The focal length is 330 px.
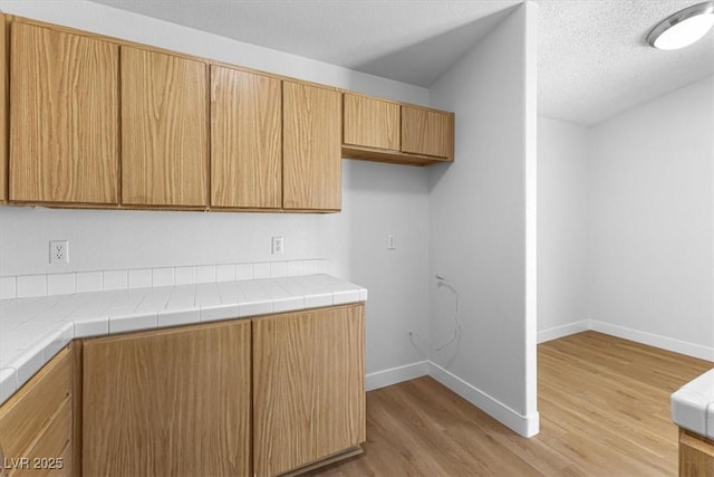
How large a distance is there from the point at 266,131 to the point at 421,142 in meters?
1.10

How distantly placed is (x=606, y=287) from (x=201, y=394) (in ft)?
13.9

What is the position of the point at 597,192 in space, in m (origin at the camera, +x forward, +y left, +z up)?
(3.80, -2.79, 0.53)

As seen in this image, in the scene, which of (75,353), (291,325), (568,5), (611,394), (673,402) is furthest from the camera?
(611,394)

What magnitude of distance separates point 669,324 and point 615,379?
118 cm

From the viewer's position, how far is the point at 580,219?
3.82 meters

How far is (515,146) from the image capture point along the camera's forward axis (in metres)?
1.98

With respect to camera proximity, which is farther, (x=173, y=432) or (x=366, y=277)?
(x=366, y=277)

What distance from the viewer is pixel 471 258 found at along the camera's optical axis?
2348mm

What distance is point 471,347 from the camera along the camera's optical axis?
2357 millimetres

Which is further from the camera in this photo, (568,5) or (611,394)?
(611,394)

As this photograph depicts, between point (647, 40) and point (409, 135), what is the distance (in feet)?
5.95

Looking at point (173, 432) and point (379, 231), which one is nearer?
point (173, 432)

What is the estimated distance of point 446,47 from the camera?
2270mm

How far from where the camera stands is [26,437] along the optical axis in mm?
896

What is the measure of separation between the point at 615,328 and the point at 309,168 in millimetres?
3897

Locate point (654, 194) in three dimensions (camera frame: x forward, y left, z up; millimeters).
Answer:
(3332, -3030, 443)

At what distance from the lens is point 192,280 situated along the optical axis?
6.33 ft

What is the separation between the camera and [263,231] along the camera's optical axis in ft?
7.06

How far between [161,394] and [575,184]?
14.0 ft

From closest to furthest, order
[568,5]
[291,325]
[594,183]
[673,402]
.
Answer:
1. [673,402]
2. [291,325]
3. [568,5]
4. [594,183]

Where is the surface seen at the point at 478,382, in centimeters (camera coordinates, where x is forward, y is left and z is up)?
(230, -85, -101)

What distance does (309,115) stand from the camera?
1.91 meters
